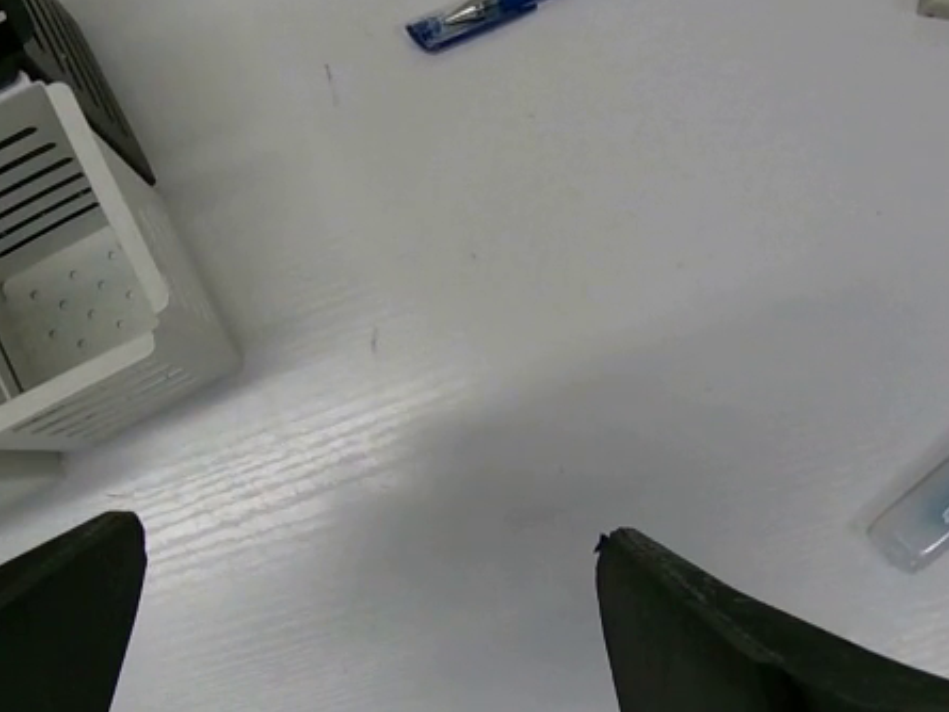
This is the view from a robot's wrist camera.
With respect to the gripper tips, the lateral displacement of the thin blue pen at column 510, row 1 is 2 inches right.
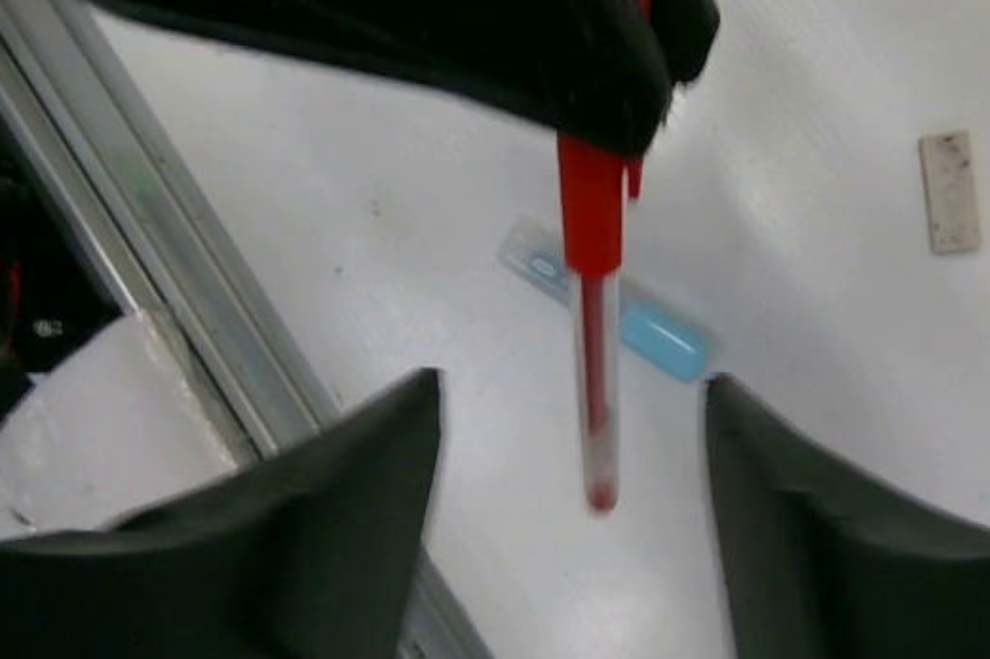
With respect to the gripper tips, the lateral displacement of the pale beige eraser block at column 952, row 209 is 7 inches right.
